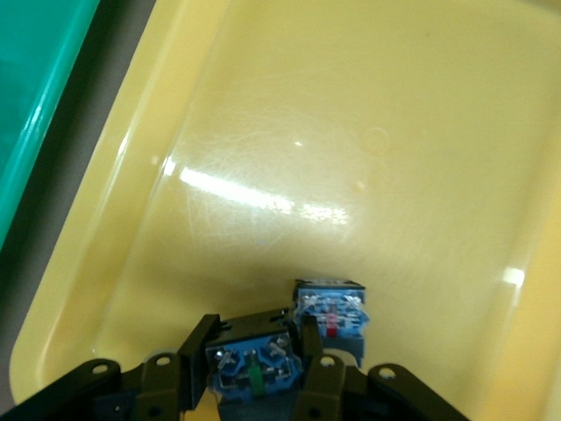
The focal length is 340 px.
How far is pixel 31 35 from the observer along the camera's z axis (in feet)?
0.627

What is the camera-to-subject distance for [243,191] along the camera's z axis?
0.628 ft

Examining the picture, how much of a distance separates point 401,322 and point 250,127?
5.53 inches

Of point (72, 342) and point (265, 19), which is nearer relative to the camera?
point (72, 342)

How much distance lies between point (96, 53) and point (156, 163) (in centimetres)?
7.5

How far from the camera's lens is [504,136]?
19.9cm

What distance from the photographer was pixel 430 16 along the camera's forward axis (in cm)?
20.1

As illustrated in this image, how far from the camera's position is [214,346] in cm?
12.9

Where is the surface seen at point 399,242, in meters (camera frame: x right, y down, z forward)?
(0.067, 0.017, 0.194)

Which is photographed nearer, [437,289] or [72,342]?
[72,342]

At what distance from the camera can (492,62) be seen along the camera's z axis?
201mm

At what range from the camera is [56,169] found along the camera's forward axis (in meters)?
0.187

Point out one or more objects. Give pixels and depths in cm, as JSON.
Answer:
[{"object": "button", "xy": [253, 364], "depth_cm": 12.7}, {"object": "yellow tray", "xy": [351, 132], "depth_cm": 19.6}]

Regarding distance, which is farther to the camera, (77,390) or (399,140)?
(399,140)

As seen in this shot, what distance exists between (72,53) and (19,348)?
146 millimetres

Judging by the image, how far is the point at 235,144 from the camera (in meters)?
0.192

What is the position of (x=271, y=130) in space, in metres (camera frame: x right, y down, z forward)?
(-0.007, -0.047, 0.194)

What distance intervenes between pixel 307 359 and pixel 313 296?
0.128 ft
